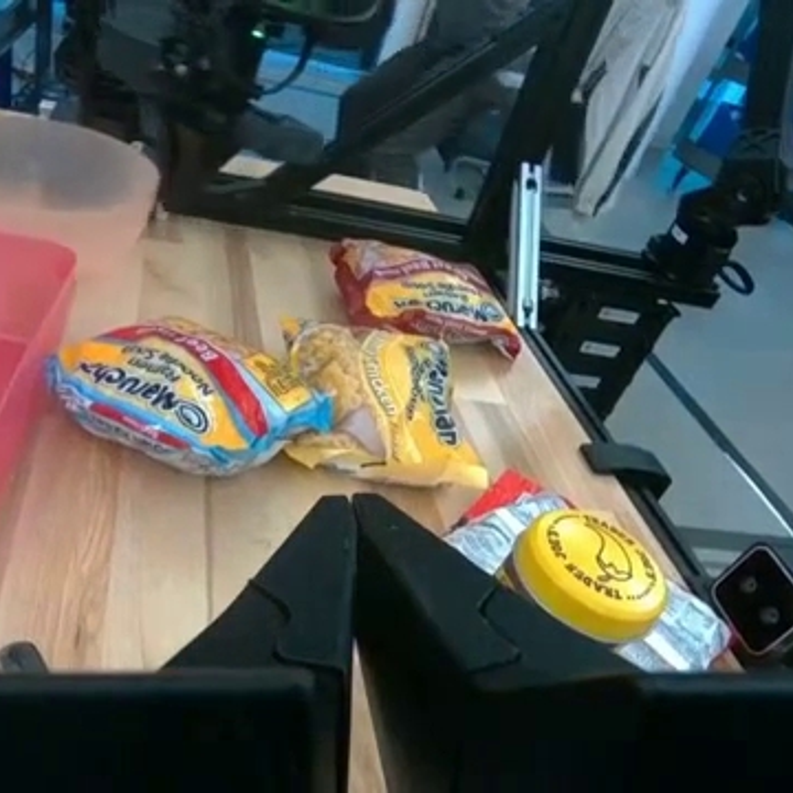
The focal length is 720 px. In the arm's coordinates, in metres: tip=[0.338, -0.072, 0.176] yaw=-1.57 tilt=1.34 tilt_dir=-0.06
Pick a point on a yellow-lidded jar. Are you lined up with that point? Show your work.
Yellow-lidded jar: pixel (580, 562)
Where the gripper would land if lowered vertically: below the picture
Error right in the picture ≈ 0.103 m
Error up in the picture ≈ 0.085 m
Picture right, in the arm's axes = (cos(yaw), sin(yaw)) = (cos(-1.57), sin(-1.57)) = (0.001, -1.000)
Picture up, in the arm's axes = (-sin(yaw), cos(yaw)) = (1.000, 0.001)
Move = error right * picture right + error up * picture up = 0.103 * (0.001, -1.000) + 0.085 * (1.000, 0.001) = (0.085, -0.103) m
New position = tip + move = (0.338, -0.072) + (0.085, -0.103) = (0.423, -0.175) m
Distance to move = sqrt(0.085^2 + (-0.103)^2) = 0.134 m
Lined up (within 0.02 m)? 0.134 >= 0.02, so no
